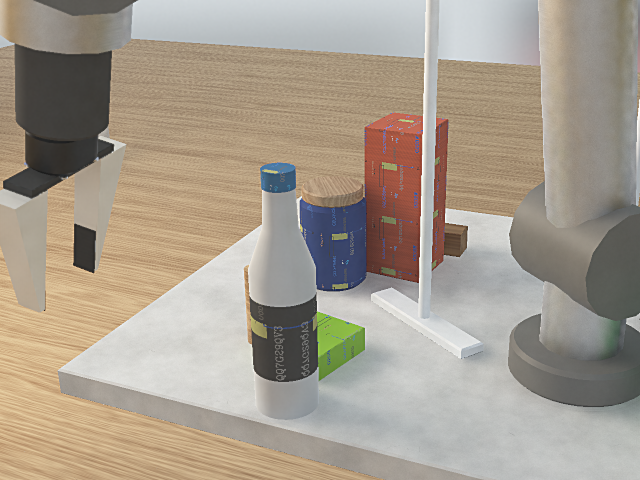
**Question:** What distance separates the bottle at (283,304) from the box at (401,194) in cm?
**Answer:** 32.3 centimeters

**Question:** What's the straight distance from the point at (10,196) over to the jar at (335,230) in cm?
**Answer:** 52.2 centimeters

**Question:** Between the point at (406,206) and the block at (455,239), how far is it in cm?
**Answer:** 12.1 centimeters

**Question:** How much distance separates the camera from the bottle at (283,304) in cm?
**Answer:** 76.9 centimeters

**Question:** Is the point at (10,196) nearer to the camera than the box at (401,194), or the other way round?
**Answer:** the point at (10,196)

